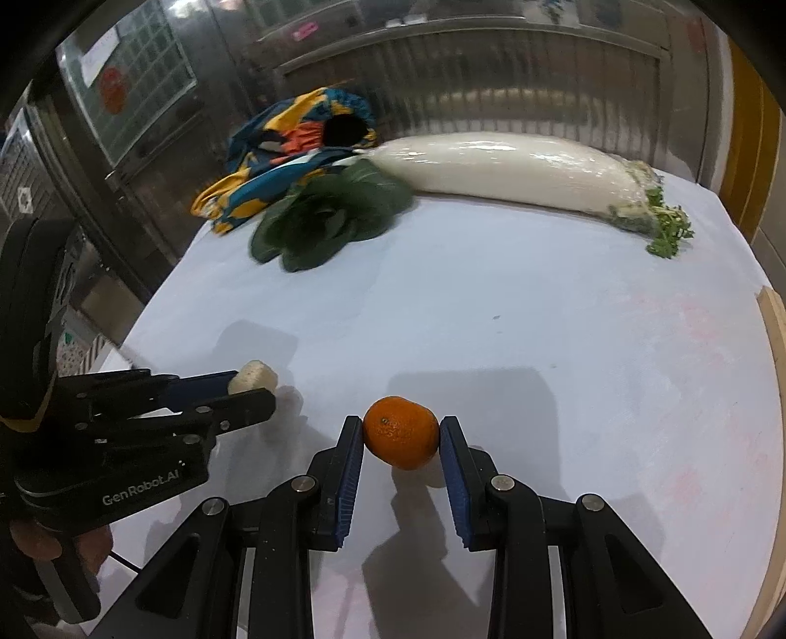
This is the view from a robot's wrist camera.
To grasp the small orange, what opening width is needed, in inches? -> 1.3 in
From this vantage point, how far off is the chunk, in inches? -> 6.4 in
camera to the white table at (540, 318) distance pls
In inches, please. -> 7.0 in
